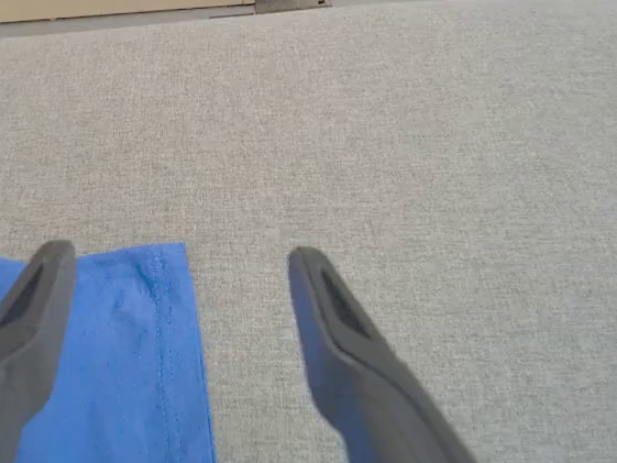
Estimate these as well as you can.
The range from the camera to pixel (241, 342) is 23.5cm.
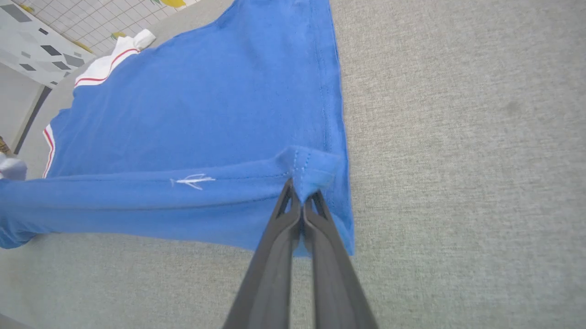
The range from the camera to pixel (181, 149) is 21.8cm.
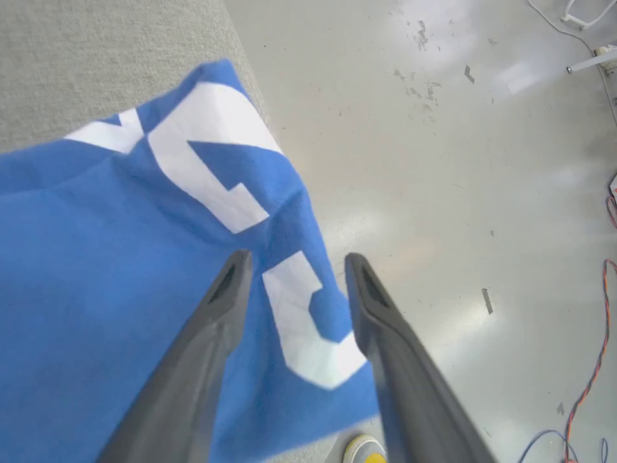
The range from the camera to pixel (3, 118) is 12.2cm.
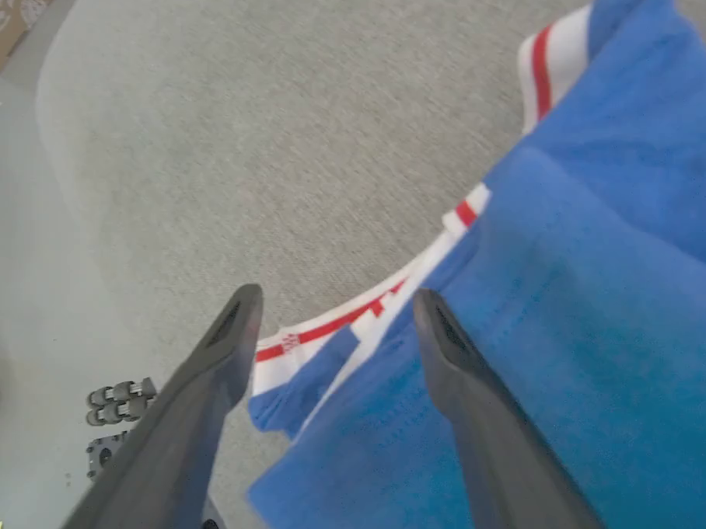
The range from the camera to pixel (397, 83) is 14.8cm.
